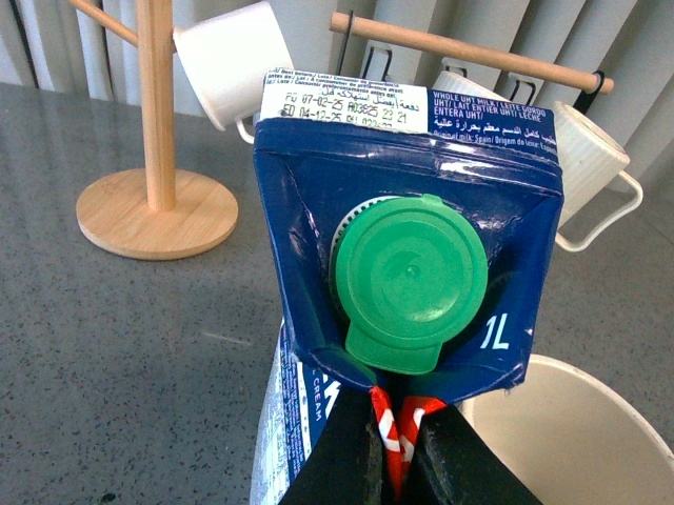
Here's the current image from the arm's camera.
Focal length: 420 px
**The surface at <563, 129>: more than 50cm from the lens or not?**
no

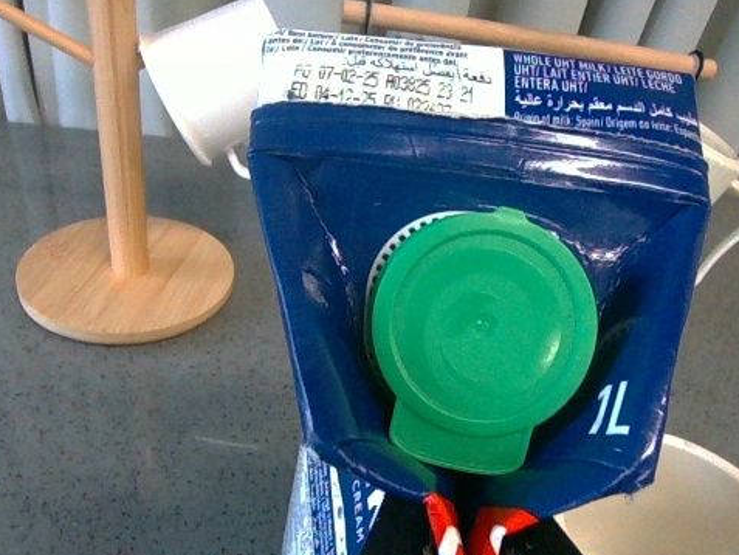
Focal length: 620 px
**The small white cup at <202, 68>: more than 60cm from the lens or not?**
no

